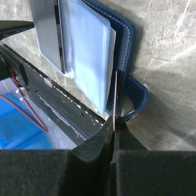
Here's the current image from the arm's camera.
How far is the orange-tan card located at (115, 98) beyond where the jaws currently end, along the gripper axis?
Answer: 0.014 m
